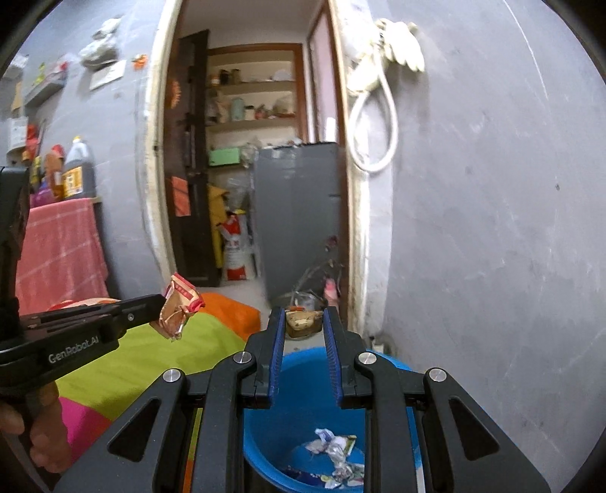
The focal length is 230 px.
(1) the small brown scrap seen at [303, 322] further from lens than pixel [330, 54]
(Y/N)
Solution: N
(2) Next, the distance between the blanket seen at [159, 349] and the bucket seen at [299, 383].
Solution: I get 24.1 centimeters.
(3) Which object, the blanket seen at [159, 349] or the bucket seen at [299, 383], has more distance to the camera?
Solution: The bucket is the farther one.
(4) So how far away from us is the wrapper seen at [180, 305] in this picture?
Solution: Roughly 14.5 centimeters.
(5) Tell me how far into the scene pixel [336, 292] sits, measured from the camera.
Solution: Around 105.7 centimeters.
